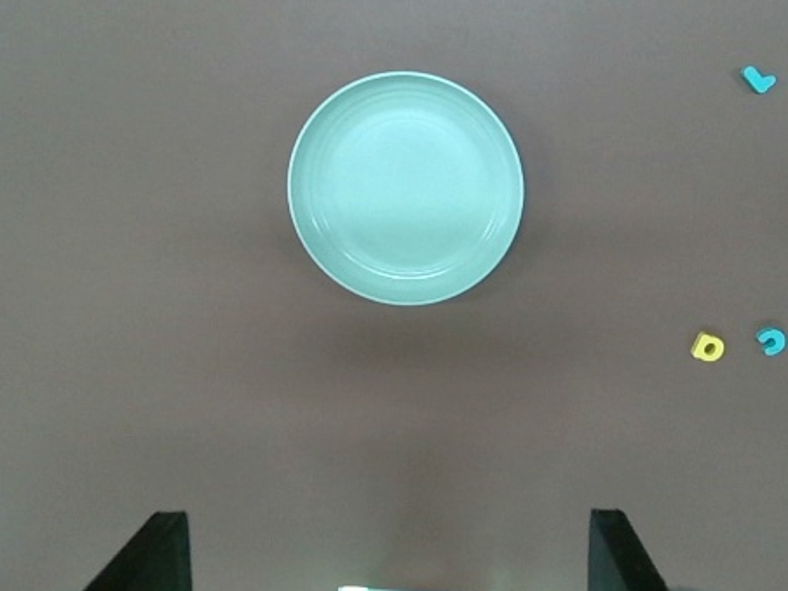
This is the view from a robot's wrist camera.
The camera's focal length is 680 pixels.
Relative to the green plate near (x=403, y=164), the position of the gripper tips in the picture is lower.
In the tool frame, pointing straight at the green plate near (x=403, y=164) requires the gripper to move up.
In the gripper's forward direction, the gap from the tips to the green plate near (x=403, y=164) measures 42.8 centimeters.
